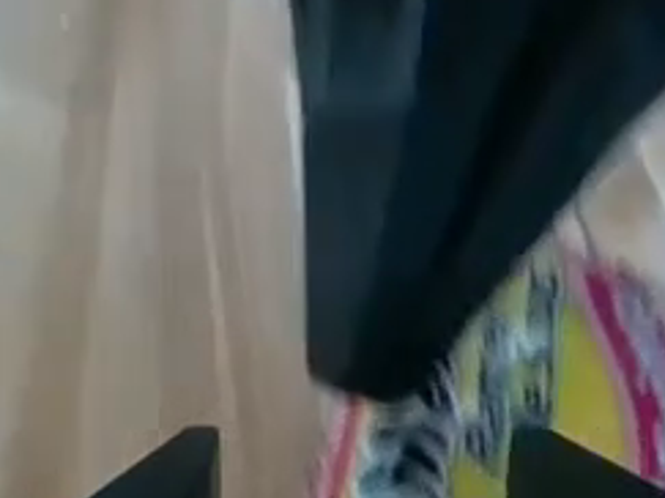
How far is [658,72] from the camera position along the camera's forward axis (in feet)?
0.372

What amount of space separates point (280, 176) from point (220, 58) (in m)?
0.041

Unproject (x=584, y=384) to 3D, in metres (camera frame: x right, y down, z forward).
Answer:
(0.042, 0.023, 0.151)

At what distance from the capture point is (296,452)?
154 millimetres

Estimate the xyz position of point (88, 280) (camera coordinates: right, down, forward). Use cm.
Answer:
(-4.4, 0.6, 15.9)

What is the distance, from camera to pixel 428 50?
101 millimetres

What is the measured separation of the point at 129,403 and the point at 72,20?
105 mm

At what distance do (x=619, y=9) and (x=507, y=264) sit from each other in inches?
1.28

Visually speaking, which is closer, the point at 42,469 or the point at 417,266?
the point at 417,266

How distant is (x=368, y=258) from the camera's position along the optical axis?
107 millimetres

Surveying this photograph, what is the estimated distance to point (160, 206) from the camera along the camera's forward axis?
0.180m

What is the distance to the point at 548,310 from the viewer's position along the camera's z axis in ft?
0.514

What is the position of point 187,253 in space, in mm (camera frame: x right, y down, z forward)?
(-29, 1, 175)

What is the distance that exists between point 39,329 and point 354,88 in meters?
0.073

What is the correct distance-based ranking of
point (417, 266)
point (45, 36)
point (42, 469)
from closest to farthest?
1. point (417, 266)
2. point (42, 469)
3. point (45, 36)

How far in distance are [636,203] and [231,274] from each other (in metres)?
0.153

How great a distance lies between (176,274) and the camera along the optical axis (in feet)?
0.557

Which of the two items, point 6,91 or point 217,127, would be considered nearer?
point 6,91

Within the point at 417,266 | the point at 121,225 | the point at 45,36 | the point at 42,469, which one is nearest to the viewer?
the point at 417,266

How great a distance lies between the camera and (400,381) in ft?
0.367

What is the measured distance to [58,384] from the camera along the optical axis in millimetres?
141

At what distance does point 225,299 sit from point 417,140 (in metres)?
0.077

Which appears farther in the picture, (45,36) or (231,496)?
(45,36)
